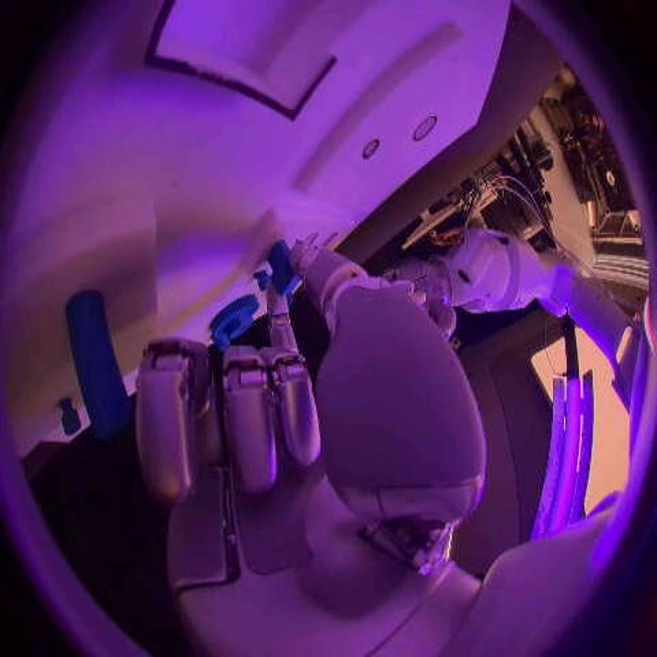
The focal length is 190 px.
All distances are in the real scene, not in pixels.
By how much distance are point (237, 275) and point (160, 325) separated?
68 millimetres

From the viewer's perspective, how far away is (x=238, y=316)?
188 mm

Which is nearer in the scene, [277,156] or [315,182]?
[277,156]

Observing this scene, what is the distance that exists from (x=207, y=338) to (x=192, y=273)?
142mm

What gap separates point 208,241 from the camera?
0.08 meters

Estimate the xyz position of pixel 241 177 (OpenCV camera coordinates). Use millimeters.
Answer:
(-35, -52, 65)

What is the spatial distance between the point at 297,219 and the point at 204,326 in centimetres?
13.5

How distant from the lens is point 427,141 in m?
0.11

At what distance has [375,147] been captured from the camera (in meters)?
0.09

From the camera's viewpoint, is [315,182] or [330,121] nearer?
[330,121]

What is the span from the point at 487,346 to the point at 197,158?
3.07 metres

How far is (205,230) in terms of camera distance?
7.5cm

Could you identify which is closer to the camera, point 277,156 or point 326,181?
point 277,156

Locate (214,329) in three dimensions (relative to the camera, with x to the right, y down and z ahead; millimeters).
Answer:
(-119, 1, 181)

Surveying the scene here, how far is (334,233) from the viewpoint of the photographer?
7.19 inches

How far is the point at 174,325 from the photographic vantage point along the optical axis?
0.395 ft

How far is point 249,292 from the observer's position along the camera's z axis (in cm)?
19.3

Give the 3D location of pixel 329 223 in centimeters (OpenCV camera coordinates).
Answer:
(0.5, -7.5, 15.7)

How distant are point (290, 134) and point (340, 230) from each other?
0.13 meters

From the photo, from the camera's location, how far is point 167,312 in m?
0.10

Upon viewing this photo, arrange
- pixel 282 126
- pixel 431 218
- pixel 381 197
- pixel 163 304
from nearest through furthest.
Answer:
pixel 282 126 < pixel 163 304 < pixel 381 197 < pixel 431 218

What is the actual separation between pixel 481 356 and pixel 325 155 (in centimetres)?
295.0

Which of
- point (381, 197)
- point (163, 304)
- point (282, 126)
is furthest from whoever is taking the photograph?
point (381, 197)
